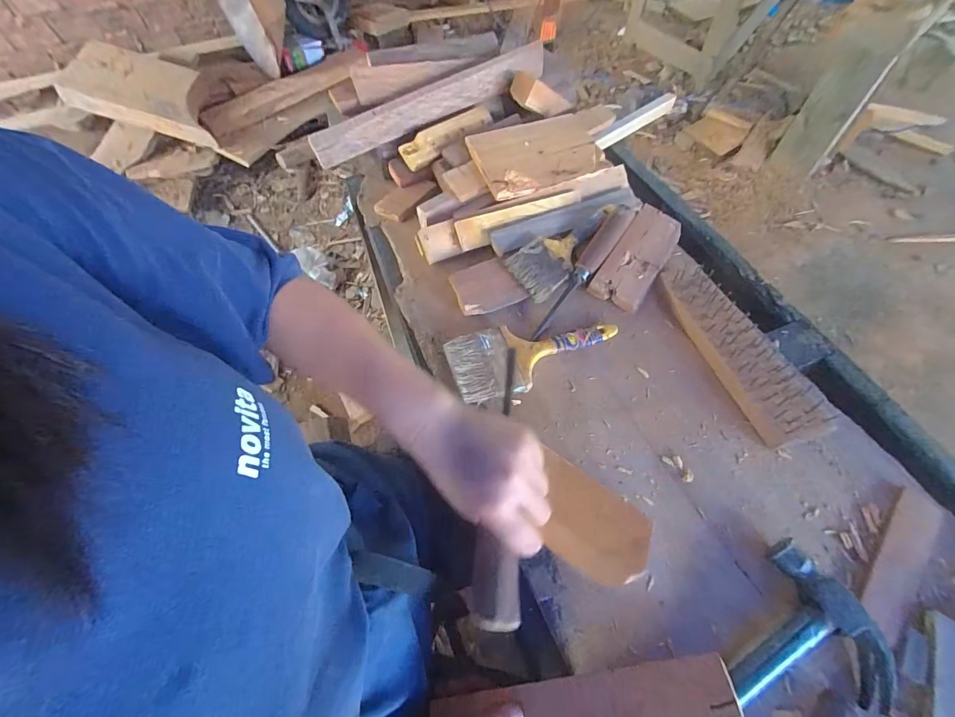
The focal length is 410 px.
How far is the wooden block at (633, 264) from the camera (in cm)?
56.9
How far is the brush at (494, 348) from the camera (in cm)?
50.0
